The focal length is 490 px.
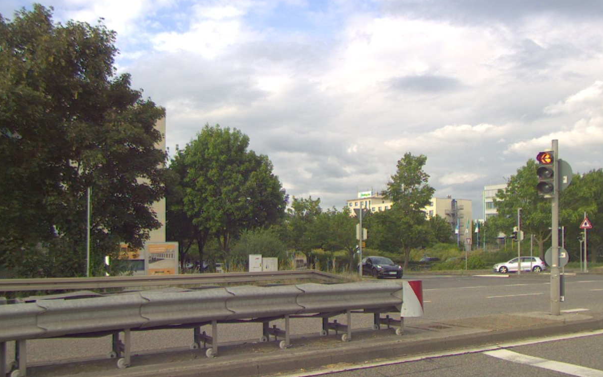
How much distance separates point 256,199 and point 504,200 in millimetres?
26811

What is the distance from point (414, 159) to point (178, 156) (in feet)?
92.0

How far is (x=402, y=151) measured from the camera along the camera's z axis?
59.2 m

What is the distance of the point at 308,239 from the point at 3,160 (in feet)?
185

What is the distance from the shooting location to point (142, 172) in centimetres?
1659

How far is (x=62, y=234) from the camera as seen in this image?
15.9m

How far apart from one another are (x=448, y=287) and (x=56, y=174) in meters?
14.4

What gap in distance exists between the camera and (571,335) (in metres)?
7.89

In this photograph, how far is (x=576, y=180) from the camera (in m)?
51.5

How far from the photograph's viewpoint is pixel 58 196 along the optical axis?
17879mm

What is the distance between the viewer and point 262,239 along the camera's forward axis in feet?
116

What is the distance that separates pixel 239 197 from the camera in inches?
1598

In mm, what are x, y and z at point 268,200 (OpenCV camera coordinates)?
(-3164, 1102, 45807)

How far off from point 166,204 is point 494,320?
3654cm

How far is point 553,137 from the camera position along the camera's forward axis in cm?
1010

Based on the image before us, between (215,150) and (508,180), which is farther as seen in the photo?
(508,180)

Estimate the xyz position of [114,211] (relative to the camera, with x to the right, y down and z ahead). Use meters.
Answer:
(-6.55, 0.78, 16.90)

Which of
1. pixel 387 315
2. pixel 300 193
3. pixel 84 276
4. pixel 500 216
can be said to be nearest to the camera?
pixel 387 315

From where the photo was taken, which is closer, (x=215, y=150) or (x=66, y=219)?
(x=66, y=219)

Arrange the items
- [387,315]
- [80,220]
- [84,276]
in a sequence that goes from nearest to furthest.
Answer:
[387,315] → [84,276] → [80,220]

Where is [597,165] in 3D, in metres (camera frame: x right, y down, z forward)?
(37.93, -2.62, 67.12)

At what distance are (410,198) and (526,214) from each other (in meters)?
13.8

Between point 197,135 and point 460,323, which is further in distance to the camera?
point 197,135
